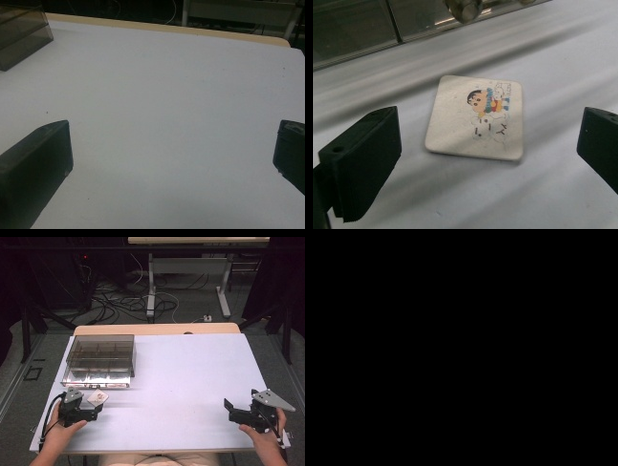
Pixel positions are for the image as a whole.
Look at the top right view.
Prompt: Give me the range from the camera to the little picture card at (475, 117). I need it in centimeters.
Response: 13.4

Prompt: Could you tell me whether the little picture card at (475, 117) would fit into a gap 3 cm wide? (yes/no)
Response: no

